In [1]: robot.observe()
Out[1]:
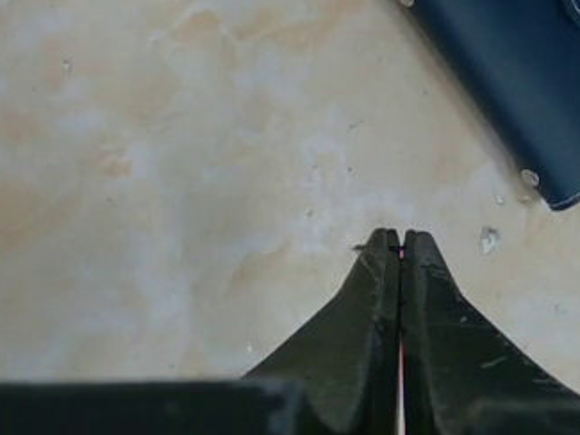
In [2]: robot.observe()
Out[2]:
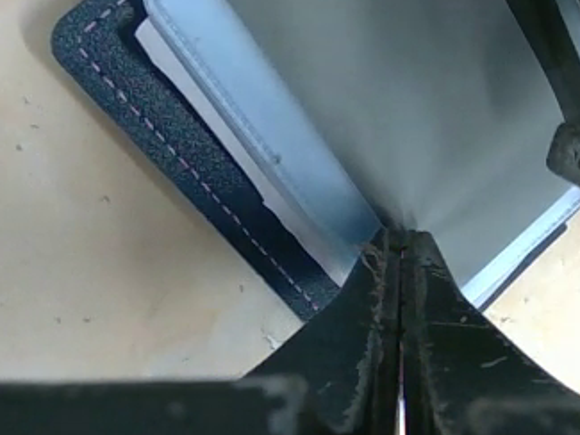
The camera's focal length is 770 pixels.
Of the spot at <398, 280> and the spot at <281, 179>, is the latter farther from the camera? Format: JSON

{"estimate": true}

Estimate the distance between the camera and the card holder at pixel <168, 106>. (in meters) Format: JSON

{"estimate_m": 0.130}

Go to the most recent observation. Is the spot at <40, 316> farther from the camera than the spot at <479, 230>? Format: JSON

{"estimate": false}

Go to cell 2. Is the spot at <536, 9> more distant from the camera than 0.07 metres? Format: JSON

{"estimate": true}

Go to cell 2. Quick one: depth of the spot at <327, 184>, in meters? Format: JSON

{"estimate_m": 0.145}

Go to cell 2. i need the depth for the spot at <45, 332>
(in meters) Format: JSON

{"estimate_m": 0.136}

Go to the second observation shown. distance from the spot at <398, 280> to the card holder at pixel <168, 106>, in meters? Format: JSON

{"estimate_m": 0.048}

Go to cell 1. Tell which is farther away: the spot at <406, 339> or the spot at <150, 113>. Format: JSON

{"estimate": "spot at <150, 113>"}

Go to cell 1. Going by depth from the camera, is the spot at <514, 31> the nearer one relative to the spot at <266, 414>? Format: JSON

{"estimate": false}

